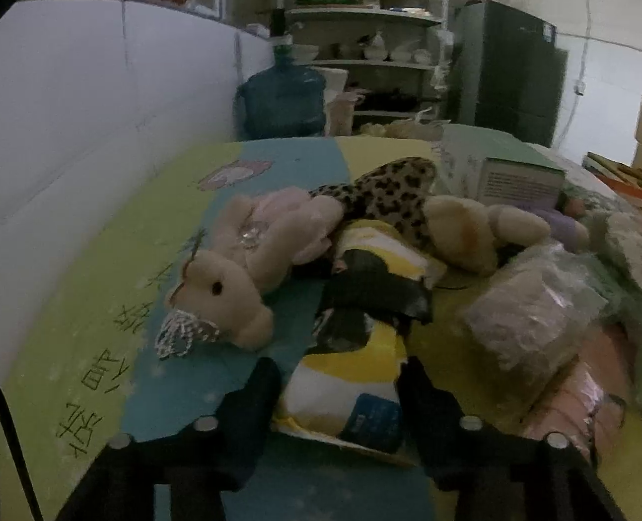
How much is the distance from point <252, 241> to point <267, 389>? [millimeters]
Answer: Just about 69 millimeters.
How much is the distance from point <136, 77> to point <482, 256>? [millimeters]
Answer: Just about 426 millimeters.
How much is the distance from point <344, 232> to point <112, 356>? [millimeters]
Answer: Just about 140 millimeters.
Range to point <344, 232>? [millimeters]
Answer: It's 156 millimeters away.
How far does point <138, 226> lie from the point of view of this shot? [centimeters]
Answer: Point <138, 226> sits about 23.7 centimeters away.
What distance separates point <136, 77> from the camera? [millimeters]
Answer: The depth is 287 millimeters.
